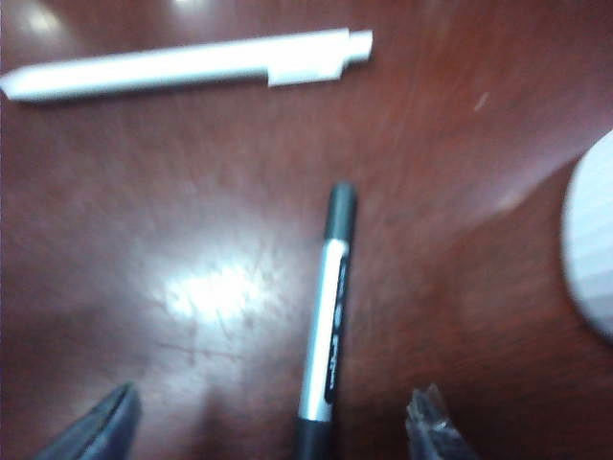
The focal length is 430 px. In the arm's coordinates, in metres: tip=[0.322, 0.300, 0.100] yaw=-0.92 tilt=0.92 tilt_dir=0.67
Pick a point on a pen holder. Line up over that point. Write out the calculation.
Pen holder: pixel (593, 250)
Going straight down, the gripper lands at: (289, 398)
Error right in the image ≈ 0.092 m
Error up in the image ≈ 0.043 m
Image right, in the arm's axes = (cos(yaw), sin(yaw)) = (cos(-0.92), sin(-0.92)) = (0.606, -0.796)
Image up, in the arm's axes = (-sin(yaw), cos(yaw)) = (0.796, 0.606)
Move = error right × image right + error up × image up = 0.092 × (0.606, -0.796) + 0.043 × (0.796, 0.606) = (0.090, -0.047) m
Target = tip + move = (0.322, 0.300) + (0.090, -0.047) = (0.412, 0.253) m
Distance to move = √(0.090² + (-0.047)²) = 0.102 m
Lined up to begin with (within 0.02 m)? 0.102 ≥ 0.02, so no
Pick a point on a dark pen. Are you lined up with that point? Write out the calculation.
Dark pen: pixel (326, 316)
Going straight down, the gripper lands at: (289, 398)
Error right in the image ≈ 0.012 m
Error up in the image ≈ 0.025 m
Image right, in the arm's axes = (cos(yaw), sin(yaw)) = (cos(-0.92), sin(-0.92)) = (0.606, -0.796)
Image up, in the arm's axes = (-sin(yaw), cos(yaw)) = (0.796, 0.606)
Move = error right × image right + error up × image up = 0.012 × (0.606, -0.796) + 0.025 × (0.796, 0.606) = (0.027, 0.006) m
Target = tip + move = (0.322, 0.300) + (0.027, 0.006) = (0.349, 0.306) m
Distance to move = √(0.027² + 0.006²) = 0.028 m
Lined up (within 0.02 m)? 0.028 ≥ 0.02, so no
